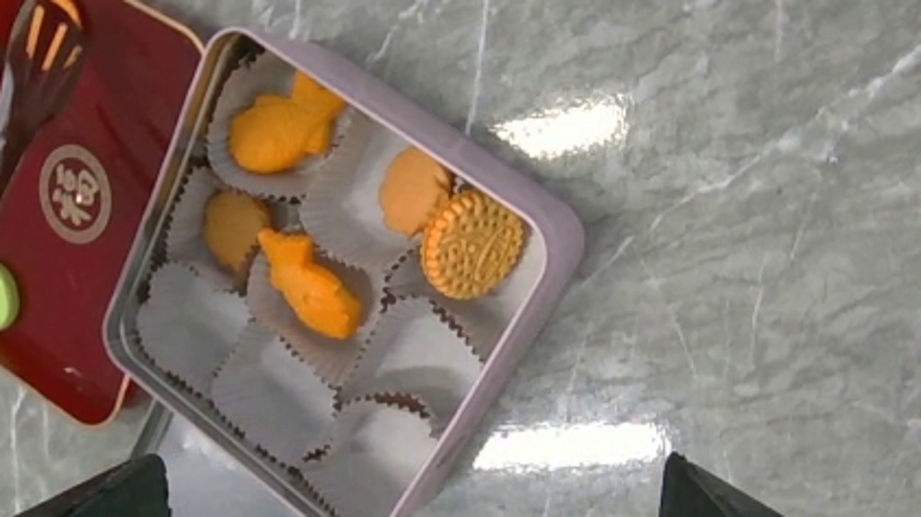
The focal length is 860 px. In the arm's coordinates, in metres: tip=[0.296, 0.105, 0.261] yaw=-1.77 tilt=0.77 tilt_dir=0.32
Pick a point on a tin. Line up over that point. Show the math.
Tin: at (565, 257)
Spot straight below the gripper: (683, 297)
Gap right in the image ≈ -0.042 m
Gap up in the image ≈ 0.018 m
Image right, in the arm's axes = (cos(yaw), sin(yaw)) = (cos(-1.77), sin(-1.77)) = (-0.198, -0.980)
Image up, in the arm's axes = (-sin(yaw), cos(yaw)) = (0.980, -0.198)
Move = gap right × image right + gap up × image up = -0.042 × (-0.198, -0.980) + 0.018 × (0.980, -0.198) = (0.026, 0.038) m
New position = tip + move = (0.296, 0.105) + (0.026, 0.038) = (0.322, 0.143) m
Length of the move = √(0.026² + 0.038²) = 0.046 m
Lined up before moving (within 0.02 m)? 0.046 ≥ 0.02, so no
